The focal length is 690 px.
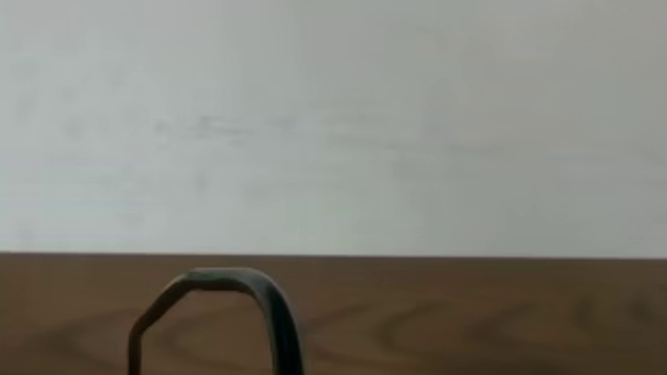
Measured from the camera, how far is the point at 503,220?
0.747m

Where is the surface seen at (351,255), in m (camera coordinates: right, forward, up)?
(0.018, 0.720, -0.073)

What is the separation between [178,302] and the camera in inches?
23.76

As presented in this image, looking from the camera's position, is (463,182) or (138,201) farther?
(463,182)

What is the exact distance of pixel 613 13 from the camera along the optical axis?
61.0cm

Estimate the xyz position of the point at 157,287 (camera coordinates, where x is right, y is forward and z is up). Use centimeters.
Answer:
(-16.1, 60.9, -9.1)

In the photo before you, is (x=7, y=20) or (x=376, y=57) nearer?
(x=7, y=20)

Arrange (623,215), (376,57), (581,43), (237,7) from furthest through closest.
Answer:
(623,215), (581,43), (376,57), (237,7)

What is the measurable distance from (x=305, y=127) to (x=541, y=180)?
0.895 ft

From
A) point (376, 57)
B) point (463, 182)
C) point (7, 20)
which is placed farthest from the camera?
point (463, 182)

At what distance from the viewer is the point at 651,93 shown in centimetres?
68.5

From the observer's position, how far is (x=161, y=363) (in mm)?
546

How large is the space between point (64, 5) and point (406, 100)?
0.937 feet

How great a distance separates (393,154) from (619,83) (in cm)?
22.0

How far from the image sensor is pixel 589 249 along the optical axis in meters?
0.824

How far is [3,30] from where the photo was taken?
1.543 feet

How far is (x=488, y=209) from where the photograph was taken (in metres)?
0.730

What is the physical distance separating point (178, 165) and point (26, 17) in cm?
17.0

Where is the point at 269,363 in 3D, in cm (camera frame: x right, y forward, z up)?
(-5.6, 57.9, -15.3)

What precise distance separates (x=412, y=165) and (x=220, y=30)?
0.233 meters

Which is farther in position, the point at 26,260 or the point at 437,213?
the point at 437,213

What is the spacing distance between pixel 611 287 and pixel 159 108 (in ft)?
1.840

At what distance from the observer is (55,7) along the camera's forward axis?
472 millimetres
